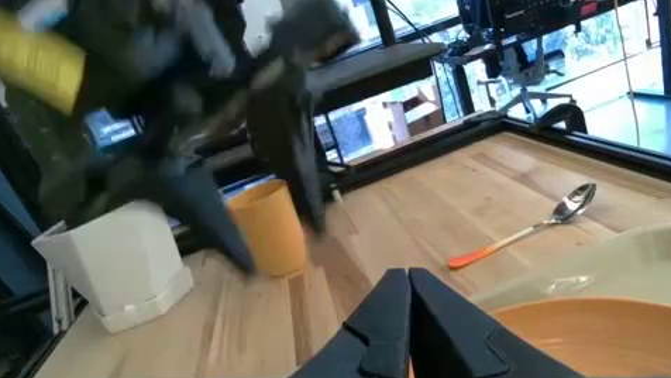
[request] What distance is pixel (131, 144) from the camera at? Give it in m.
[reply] about 0.24 m
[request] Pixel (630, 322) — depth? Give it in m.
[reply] about 0.28 m
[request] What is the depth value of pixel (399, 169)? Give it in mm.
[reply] about 778 mm
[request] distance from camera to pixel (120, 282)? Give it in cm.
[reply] about 56 cm
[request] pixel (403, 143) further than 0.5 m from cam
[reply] yes
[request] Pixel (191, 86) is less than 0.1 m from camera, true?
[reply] no
